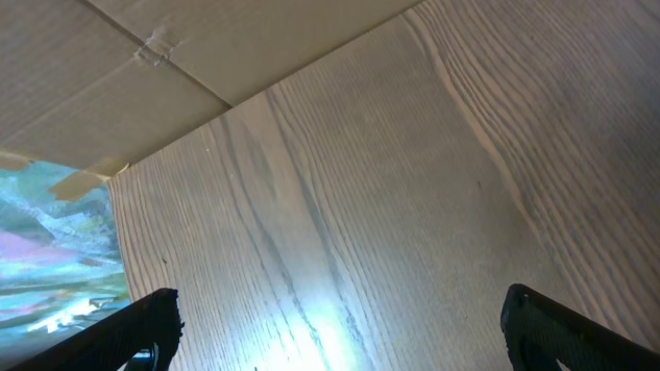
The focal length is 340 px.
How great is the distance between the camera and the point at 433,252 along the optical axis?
33.2 cm

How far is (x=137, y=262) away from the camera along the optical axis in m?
0.421

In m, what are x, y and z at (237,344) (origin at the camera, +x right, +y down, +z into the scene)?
(-0.100, 0.171, 0.364)

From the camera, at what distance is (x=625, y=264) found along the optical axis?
288mm

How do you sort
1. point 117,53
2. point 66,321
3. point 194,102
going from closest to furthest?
point 117,53 < point 194,102 < point 66,321

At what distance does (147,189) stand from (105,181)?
0.070 meters

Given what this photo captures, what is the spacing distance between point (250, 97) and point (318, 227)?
0.623ft

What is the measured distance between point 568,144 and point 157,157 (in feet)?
1.558

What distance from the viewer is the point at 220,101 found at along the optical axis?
0.416m

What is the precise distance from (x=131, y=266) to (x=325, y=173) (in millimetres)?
271

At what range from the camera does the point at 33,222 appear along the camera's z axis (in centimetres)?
44.2

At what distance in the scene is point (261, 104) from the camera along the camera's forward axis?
1.387 feet

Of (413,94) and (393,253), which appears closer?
(393,253)

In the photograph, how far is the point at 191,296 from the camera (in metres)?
0.391

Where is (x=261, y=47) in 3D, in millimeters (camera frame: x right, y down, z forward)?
(-75, -150, 367)

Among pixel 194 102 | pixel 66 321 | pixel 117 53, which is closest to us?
pixel 117 53

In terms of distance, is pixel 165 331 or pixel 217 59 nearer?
pixel 165 331

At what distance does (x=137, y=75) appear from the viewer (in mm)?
335

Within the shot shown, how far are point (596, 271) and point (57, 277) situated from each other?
65.4cm

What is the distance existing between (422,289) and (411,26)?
29.4cm

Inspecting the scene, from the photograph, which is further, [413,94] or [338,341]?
[413,94]

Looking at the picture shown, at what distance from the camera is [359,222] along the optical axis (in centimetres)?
35.8

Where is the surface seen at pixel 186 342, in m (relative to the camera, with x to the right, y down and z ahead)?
(-0.162, 0.176, 0.380)
